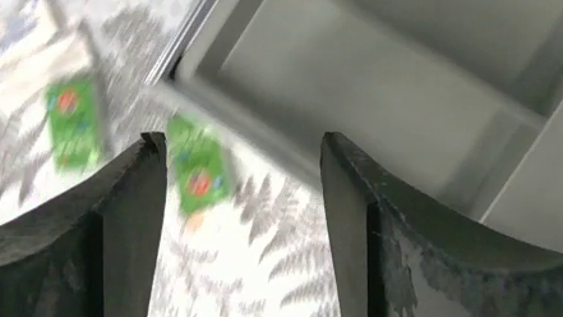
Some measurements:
Give the lateral move that would center the gripper on the grey divided tray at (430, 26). In inches, please. -> My estimate is 3.5 inches right.
How far must the jaws travel forward to reach the level of the grey divided tray? In inches, please. -> 4.2 inches forward.
